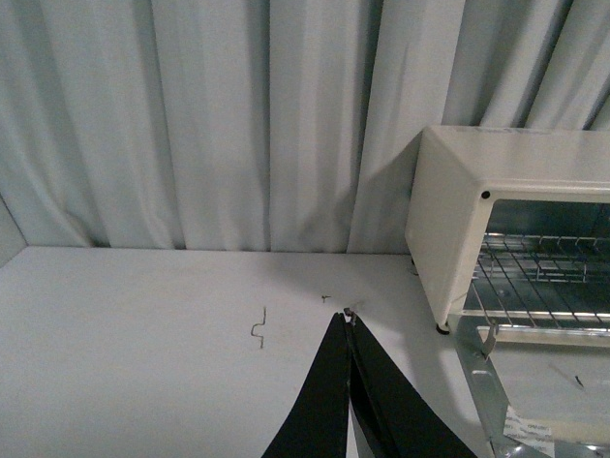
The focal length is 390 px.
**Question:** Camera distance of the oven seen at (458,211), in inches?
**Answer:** 15.0 in

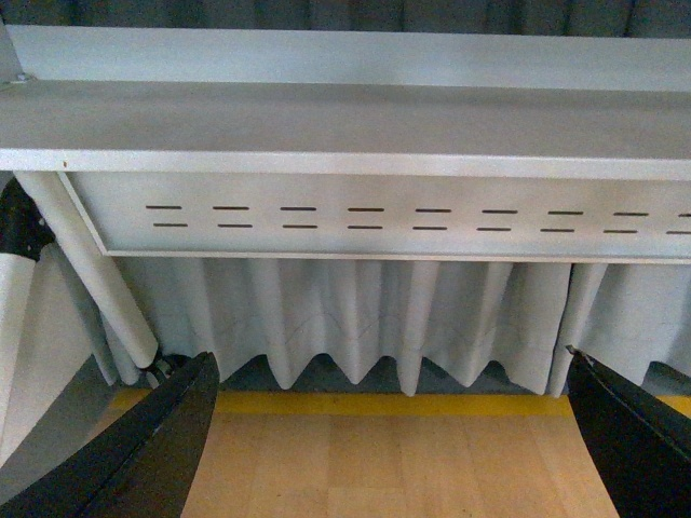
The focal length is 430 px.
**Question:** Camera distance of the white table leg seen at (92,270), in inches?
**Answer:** 21.9 in

